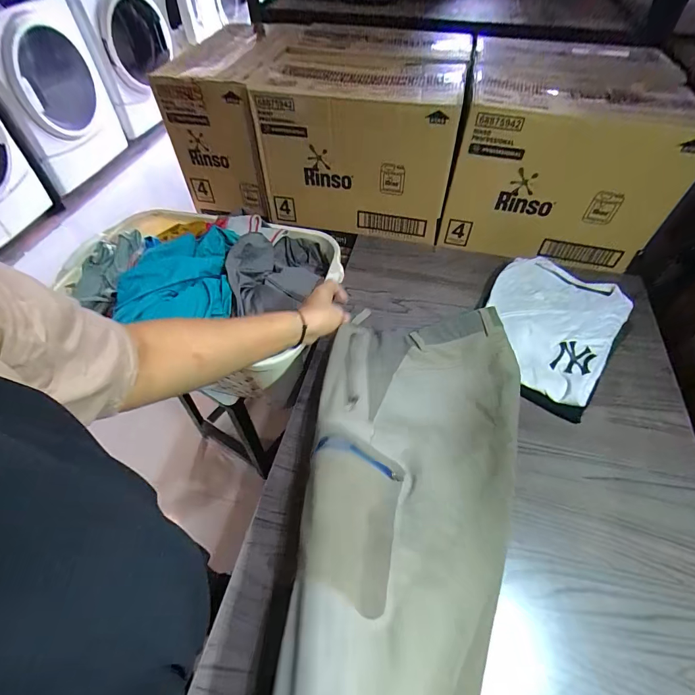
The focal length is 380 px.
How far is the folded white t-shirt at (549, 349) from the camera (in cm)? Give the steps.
Endpoints: (613, 283), (552, 414)
Actual size ≈ 25.8 cm
Size in pixels = √((613 - 552)² + (414 - 283)²) = 145 px
Distance from the camera = focal length · actual size / size in pixels = 380 · 25.8 / 145 = 67.6 cm
